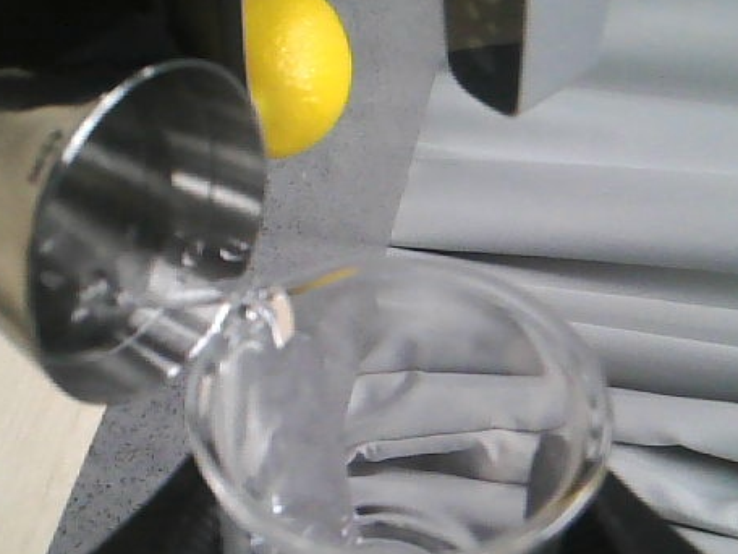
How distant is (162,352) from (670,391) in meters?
0.525

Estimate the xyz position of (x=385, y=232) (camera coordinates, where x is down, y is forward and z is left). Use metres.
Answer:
(-0.038, 0.673, -0.015)

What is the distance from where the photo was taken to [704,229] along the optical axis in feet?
2.046

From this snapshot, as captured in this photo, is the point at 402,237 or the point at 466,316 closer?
the point at 466,316

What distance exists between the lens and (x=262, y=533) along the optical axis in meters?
0.066

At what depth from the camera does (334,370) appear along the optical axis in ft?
0.306

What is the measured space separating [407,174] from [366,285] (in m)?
0.624

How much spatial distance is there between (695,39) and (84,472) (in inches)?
24.51

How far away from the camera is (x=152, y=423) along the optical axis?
0.380m

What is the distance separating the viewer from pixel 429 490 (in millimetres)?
106

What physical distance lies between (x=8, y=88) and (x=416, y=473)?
0.258ft

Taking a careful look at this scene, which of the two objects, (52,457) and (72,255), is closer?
(72,255)

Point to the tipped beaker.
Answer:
[408, 443]

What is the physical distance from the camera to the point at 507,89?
5.59 inches

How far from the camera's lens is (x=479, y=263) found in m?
0.688

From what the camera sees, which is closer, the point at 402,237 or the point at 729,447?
the point at 729,447

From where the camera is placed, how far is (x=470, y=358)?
0.110 meters

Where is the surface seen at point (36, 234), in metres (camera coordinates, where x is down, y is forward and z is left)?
(-0.006, 0.105, 0.043)
